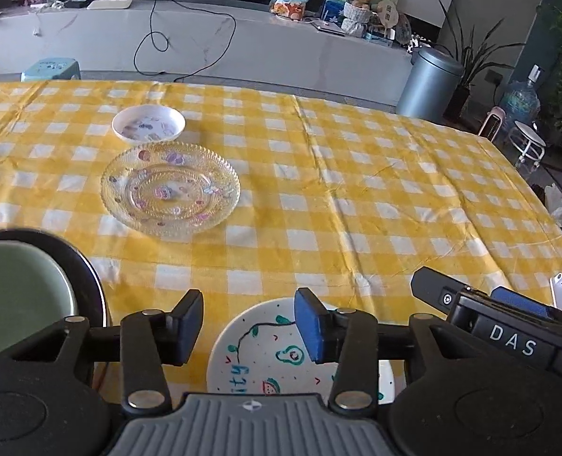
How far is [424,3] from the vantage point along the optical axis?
156.2 centimetres

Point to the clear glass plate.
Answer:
[169,189]

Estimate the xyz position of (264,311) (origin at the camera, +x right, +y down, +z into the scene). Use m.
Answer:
(-0.013, 0.068, 0.283)

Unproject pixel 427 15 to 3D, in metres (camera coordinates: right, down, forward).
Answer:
(0.862, -1.184, 1.619)

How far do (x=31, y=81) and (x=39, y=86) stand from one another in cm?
3.5

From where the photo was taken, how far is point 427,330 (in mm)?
91

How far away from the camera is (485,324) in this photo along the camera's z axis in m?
0.14

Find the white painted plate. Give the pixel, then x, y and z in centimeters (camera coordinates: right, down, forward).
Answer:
(263, 351), at (-1.2, 9.4, 25.7)

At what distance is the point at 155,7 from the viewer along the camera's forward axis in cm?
123.8

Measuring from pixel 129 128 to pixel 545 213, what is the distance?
756 mm

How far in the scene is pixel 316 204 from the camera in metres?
0.41

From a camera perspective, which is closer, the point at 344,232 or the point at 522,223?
the point at 344,232

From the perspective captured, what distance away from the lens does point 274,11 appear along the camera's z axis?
1492mm

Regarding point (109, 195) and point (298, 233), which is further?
point (298, 233)

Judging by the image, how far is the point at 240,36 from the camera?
1.38 m

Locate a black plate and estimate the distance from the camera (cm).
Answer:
(86, 270), 17.1 cm

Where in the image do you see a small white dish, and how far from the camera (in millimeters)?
(148, 124), 434 millimeters

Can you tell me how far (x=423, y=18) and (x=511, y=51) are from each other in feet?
2.62

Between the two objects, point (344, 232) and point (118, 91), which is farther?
point (118, 91)

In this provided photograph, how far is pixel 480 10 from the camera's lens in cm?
160.0

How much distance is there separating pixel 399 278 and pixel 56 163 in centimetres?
40.7
